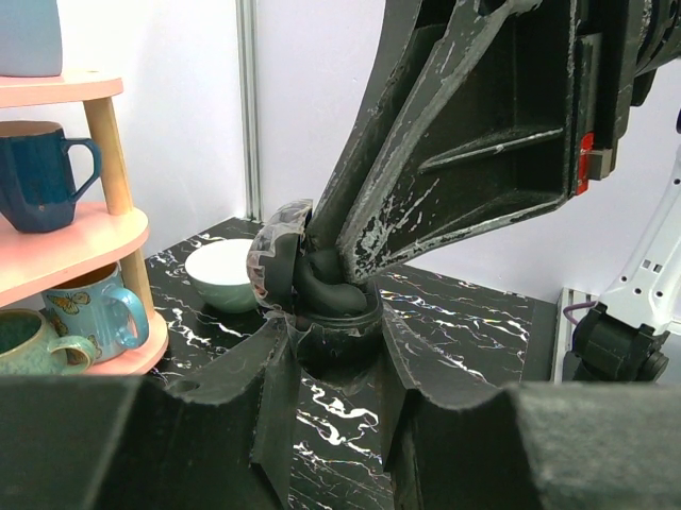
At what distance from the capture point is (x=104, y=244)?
0.453 meters

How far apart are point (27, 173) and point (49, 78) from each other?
4.08 inches

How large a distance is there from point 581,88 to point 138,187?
0.788m

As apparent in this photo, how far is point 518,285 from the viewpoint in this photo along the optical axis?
0.847 metres

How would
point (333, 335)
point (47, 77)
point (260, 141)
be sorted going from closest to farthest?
point (333, 335), point (47, 77), point (260, 141)

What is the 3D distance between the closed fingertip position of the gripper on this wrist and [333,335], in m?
0.049

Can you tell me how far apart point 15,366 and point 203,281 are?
250mm

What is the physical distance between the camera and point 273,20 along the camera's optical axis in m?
0.845

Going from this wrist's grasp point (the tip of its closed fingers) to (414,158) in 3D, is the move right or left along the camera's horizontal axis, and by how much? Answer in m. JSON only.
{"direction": "right", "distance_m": 0.022}

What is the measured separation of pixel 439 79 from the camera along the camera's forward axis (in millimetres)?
109

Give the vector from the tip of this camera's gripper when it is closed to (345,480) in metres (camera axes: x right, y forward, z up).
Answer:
(0.005, 0.282, -0.213)

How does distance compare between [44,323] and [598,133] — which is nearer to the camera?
[598,133]

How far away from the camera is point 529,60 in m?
0.122

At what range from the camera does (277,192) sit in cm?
102.0

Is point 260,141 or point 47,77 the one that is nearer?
point 47,77

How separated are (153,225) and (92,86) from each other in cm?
46.0

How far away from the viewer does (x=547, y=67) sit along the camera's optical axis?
4.69 inches

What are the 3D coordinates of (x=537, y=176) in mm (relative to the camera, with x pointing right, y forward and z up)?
(64, 135, 27)

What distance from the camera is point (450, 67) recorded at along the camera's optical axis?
0.354 ft

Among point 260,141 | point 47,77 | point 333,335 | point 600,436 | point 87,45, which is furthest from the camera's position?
point 260,141

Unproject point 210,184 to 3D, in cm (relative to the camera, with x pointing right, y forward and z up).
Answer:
(-29.5, 92.5, 16.7)

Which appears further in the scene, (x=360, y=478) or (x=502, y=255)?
(x=502, y=255)

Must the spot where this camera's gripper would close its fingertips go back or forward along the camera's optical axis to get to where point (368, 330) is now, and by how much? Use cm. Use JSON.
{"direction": "back", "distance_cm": 4.5}

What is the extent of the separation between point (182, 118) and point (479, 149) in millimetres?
806

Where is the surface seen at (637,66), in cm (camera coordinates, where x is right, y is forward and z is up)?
(11.1, 15.4, 7.2)

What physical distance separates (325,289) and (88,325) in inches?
19.27

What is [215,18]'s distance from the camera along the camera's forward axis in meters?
0.806
